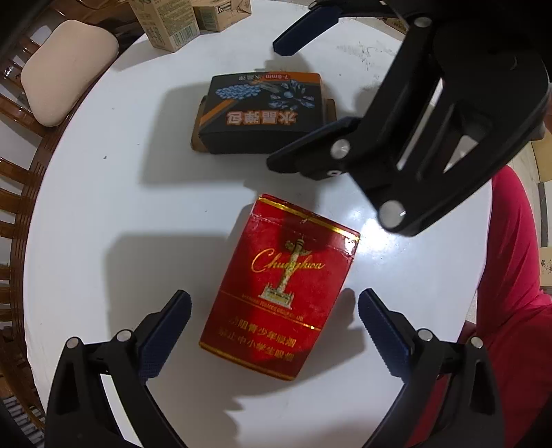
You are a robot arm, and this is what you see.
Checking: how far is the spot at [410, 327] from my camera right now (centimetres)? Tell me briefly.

Its depth is about 6.9cm.

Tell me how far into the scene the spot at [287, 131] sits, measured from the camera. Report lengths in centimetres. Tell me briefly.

10.0cm.

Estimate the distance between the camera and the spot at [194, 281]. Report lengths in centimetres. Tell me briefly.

Close to 11.8cm.

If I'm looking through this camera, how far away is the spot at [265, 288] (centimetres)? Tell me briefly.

9.5cm, roughly.

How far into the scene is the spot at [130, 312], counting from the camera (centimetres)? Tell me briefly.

I'd estimate 11.6cm.

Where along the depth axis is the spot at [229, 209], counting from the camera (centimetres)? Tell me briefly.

The spot at [229, 209] sits about 12.3cm away.

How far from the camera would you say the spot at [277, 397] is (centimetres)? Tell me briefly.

Around 11.0cm.

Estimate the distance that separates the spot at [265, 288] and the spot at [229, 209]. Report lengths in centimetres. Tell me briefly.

It comes to 5.3cm.

